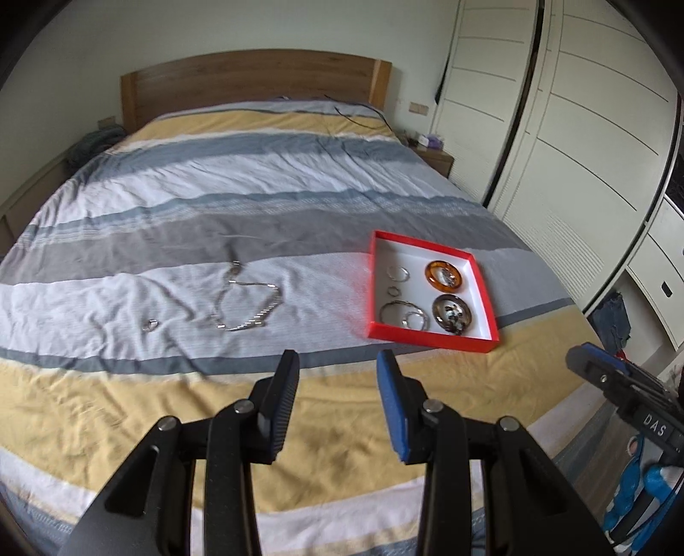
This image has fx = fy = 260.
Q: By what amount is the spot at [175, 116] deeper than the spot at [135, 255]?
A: 59.7 centimeters
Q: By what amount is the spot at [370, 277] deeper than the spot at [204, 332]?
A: 7.6 centimeters
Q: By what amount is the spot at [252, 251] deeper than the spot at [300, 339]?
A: 10.1 centimeters
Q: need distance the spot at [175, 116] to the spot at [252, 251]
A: 125.9 centimeters
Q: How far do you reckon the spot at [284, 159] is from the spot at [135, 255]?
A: 57.3 centimeters
